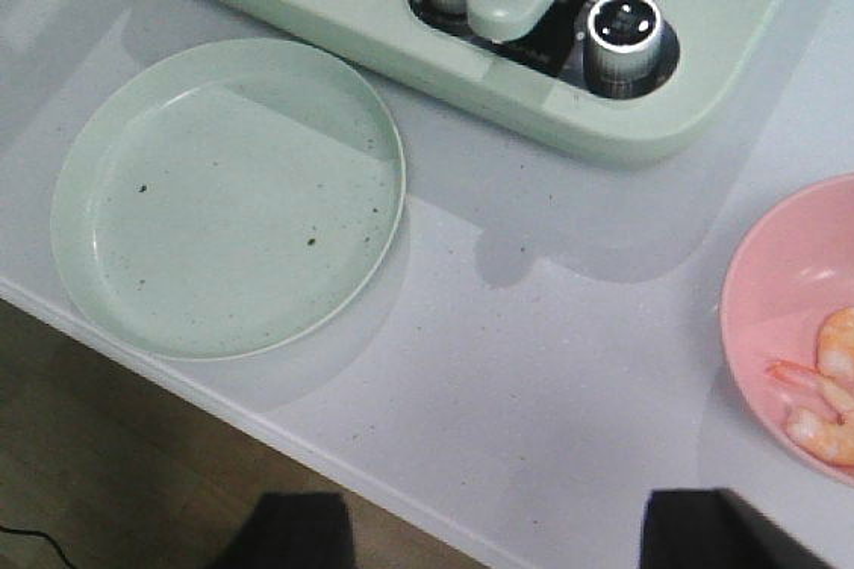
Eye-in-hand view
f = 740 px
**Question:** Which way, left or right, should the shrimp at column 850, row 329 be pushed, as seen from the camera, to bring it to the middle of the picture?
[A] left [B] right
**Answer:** A

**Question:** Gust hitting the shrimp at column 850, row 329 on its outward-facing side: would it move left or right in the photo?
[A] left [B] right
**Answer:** A

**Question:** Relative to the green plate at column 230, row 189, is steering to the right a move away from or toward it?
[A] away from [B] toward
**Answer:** A

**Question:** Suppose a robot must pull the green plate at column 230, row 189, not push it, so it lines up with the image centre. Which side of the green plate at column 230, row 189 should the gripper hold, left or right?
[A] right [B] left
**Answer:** A

